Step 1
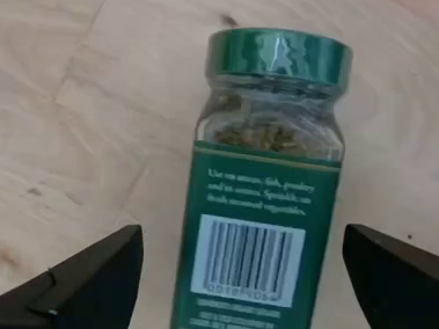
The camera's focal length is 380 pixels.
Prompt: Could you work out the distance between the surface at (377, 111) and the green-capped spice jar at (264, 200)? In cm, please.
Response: 7.6 centimeters.

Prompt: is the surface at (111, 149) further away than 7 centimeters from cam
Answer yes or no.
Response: Yes.

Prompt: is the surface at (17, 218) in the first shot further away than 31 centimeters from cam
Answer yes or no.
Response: No.

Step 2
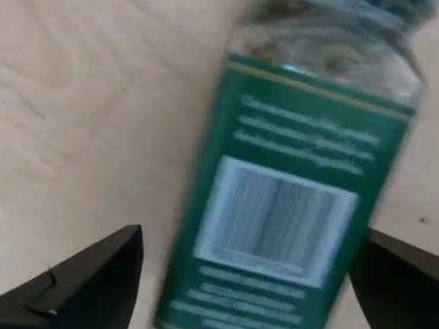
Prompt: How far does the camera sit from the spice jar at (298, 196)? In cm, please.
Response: 7.8 centimeters.

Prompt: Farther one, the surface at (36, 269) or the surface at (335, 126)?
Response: The surface at (36, 269).

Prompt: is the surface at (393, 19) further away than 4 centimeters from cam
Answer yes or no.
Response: Yes.

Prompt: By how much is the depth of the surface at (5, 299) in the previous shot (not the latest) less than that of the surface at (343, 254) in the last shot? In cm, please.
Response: 2.1 centimeters.

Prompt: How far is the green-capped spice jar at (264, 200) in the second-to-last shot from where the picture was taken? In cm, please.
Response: 10.2 centimeters.

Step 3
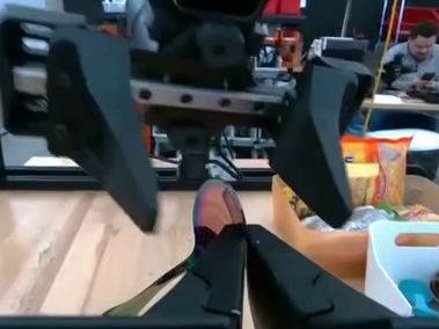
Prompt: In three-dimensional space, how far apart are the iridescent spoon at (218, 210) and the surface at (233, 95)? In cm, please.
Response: 9.1 centimeters.

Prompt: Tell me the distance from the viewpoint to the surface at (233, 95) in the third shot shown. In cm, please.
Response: 19.0 centimeters.

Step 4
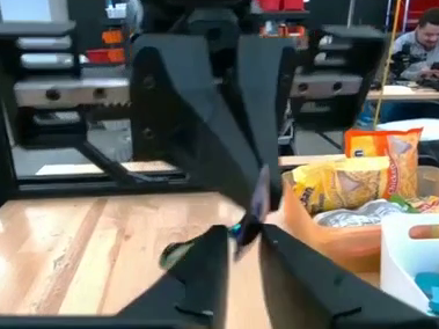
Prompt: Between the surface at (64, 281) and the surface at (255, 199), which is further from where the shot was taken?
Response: The surface at (64, 281).

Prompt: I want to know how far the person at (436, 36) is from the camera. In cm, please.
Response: 248.9 centimeters.

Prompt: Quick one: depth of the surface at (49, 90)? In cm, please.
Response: 16.0 centimeters.

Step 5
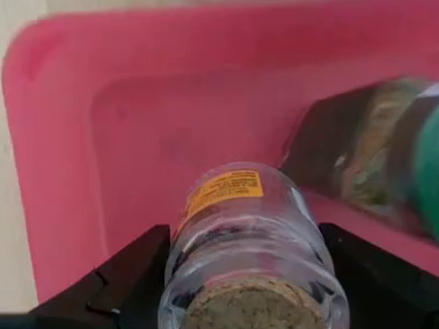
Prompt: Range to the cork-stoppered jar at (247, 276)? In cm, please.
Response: 6.6 centimeters.

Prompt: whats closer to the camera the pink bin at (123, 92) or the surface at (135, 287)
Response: The surface at (135, 287).

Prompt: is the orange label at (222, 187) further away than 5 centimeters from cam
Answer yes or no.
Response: Yes.

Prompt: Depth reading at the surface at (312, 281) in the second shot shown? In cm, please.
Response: 8.3 centimeters.

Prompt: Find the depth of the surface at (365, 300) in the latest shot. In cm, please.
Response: 7.7 centimeters.

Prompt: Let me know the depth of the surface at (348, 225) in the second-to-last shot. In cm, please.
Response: 44.9 centimeters.

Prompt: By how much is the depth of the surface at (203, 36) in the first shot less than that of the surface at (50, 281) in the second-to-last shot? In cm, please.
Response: 29.1 centimeters.

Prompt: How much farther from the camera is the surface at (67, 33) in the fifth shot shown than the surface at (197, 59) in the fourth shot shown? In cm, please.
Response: 2.4 centimeters.

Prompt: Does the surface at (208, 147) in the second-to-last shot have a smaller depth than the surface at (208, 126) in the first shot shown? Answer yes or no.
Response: No.

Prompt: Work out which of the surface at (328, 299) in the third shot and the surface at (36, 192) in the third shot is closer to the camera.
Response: The surface at (328, 299) in the third shot.

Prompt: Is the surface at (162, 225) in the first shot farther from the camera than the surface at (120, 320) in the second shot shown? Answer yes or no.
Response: Yes.

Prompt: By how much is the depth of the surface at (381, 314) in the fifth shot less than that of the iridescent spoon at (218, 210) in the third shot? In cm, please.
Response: 4.3 centimeters.

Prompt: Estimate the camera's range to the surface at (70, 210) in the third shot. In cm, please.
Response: 59.2 centimeters.

